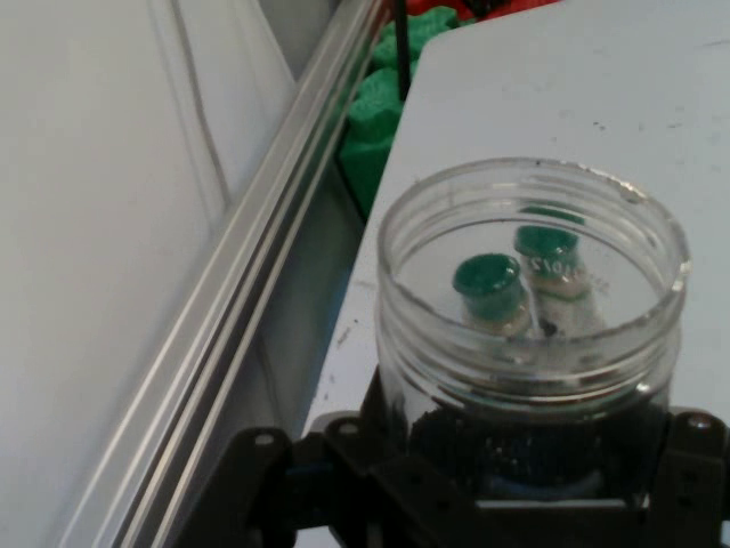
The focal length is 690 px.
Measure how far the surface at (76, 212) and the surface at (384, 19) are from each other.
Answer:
67.8 cm
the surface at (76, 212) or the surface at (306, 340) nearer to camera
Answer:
the surface at (76, 212)
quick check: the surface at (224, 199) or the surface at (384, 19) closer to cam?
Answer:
the surface at (224, 199)
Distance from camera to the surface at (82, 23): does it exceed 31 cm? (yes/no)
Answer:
yes
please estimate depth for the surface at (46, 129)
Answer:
57.1 cm
